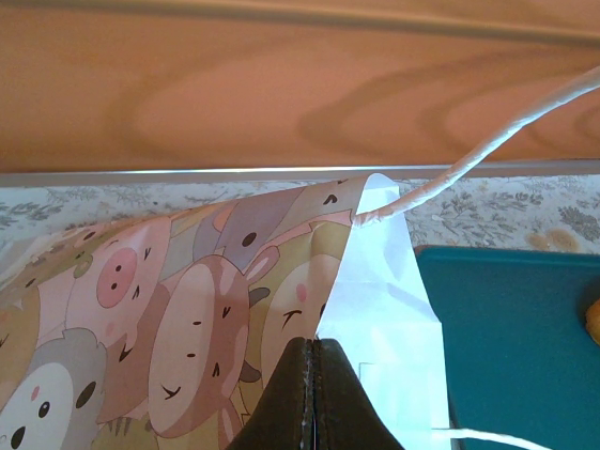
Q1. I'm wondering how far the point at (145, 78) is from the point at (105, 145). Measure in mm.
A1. Around 100 millimeters

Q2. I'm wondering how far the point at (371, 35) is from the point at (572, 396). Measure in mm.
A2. Around 408 millimeters

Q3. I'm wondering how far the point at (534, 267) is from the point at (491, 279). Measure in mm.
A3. Around 66 millimeters

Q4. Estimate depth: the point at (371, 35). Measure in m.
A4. Around 0.449 meters

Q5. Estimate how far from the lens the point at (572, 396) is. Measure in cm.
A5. Around 37.8 centimeters

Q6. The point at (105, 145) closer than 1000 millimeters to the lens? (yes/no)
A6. Yes

